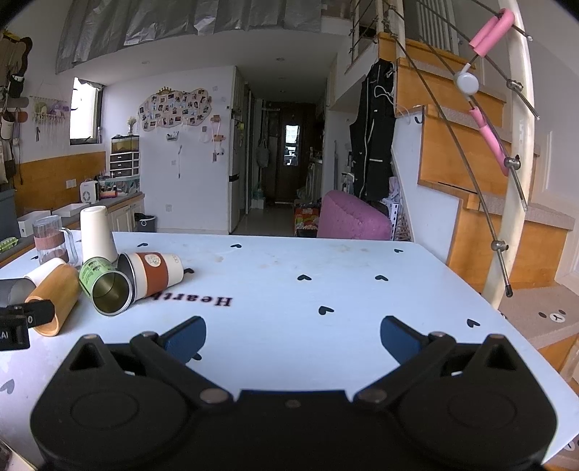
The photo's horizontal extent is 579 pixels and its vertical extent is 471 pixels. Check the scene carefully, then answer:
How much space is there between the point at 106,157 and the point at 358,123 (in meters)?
3.019

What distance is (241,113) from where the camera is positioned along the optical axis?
9.948ft

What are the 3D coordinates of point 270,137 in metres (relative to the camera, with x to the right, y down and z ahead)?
(-0.429, -1.924, 4.269)

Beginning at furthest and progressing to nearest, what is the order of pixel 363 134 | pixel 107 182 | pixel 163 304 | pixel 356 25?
pixel 107 182 → pixel 356 25 → pixel 363 134 → pixel 163 304

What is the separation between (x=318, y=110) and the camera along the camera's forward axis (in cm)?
396.0

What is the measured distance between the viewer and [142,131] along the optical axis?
99.88 inches

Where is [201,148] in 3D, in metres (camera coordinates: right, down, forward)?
(-1.037, -1.122, 2.672)

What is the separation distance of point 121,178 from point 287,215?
92.31 inches

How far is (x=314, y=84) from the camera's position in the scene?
309.3 centimetres

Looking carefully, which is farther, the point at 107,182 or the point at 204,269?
the point at 107,182

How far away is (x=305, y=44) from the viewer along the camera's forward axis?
1781mm

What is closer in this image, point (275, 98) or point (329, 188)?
point (329, 188)

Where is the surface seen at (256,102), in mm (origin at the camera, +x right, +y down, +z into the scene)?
(-644, -2451, 3928)

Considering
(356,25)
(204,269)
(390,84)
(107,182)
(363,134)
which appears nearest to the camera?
(204,269)

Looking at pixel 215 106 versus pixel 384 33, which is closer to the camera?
pixel 384 33

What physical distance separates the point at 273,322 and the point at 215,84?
2929 mm

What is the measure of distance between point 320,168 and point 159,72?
2.348 m

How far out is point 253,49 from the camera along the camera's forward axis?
190.8 centimetres

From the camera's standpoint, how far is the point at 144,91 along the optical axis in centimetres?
236.9

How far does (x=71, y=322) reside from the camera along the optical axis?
0.302 m

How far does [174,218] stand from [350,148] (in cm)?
209.6

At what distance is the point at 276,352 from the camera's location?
320mm

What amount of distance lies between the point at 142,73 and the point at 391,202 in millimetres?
2967
